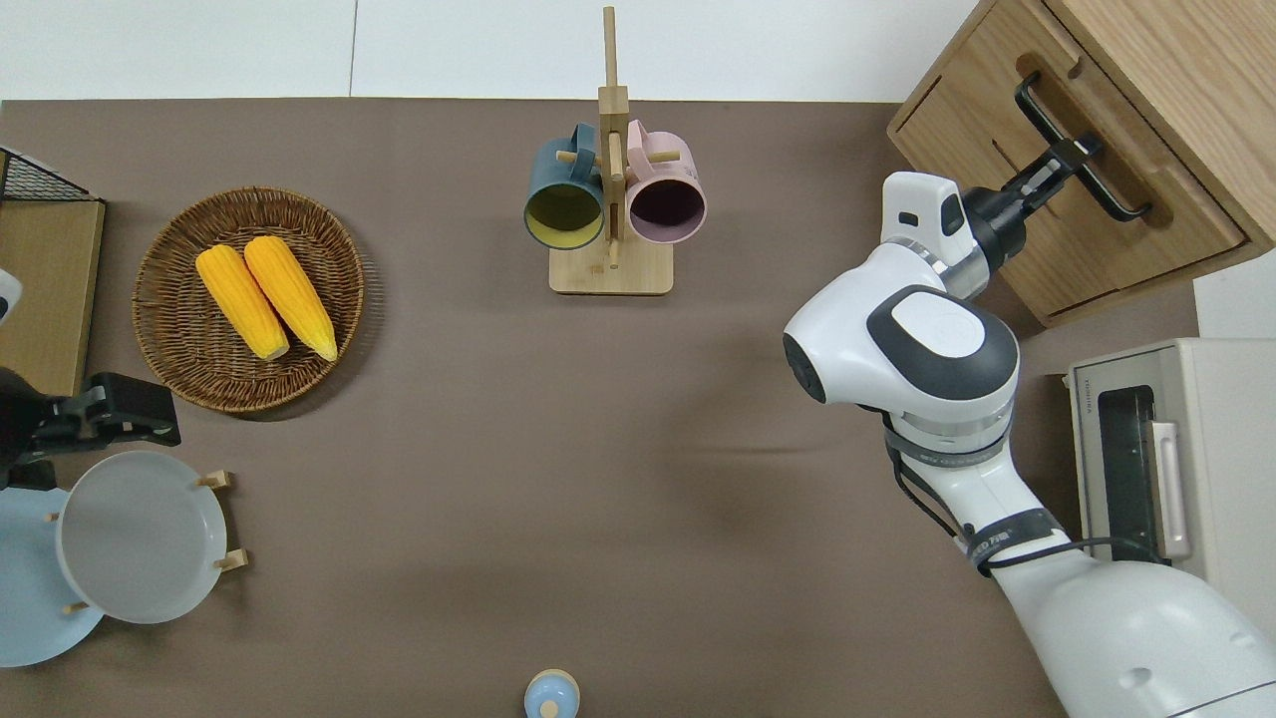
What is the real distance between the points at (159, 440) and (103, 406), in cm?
8.1
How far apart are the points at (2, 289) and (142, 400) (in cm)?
11.5
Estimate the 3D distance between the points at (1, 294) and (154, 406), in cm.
13.3
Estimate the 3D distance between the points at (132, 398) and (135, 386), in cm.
0.8
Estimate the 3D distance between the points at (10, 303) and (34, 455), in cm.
11.8
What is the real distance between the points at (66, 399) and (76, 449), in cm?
3.9
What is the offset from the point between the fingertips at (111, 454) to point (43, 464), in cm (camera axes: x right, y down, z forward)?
-4.1, 0.6, -1.1
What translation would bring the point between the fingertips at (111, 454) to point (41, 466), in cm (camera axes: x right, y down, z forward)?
-4.1, 0.7, -1.3
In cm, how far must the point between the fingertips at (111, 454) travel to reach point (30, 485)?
4.9
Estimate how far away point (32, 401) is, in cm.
40.7
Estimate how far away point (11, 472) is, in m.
0.478
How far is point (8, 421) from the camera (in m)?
0.389
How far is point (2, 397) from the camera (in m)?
0.387
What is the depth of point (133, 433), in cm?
47.0
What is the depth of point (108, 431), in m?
0.460
